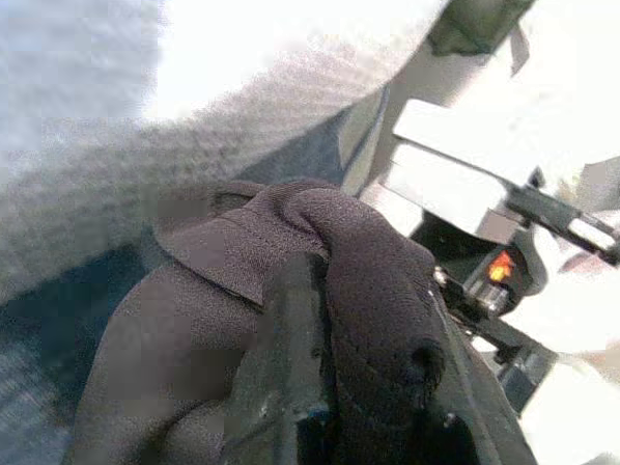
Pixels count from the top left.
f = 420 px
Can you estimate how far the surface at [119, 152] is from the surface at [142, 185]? 2.4 centimetres
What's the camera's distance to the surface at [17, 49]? 8.4 centimetres
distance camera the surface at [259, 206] 11.3 centimetres
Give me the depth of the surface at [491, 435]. 5.5 centimetres
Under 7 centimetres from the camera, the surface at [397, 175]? no
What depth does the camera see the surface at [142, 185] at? 15.0 centimetres
